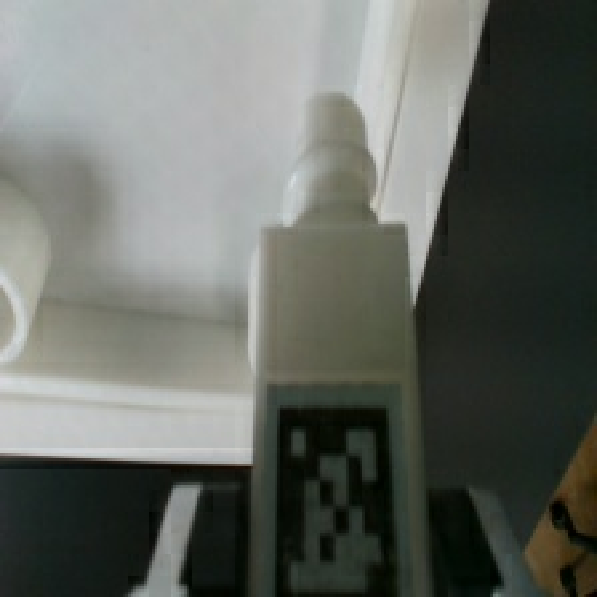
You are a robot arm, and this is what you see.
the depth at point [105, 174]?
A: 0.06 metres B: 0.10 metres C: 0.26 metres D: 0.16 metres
D
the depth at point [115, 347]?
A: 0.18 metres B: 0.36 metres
A
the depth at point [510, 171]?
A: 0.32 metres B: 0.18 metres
B
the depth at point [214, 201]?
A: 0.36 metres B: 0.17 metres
B
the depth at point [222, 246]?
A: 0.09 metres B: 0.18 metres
B
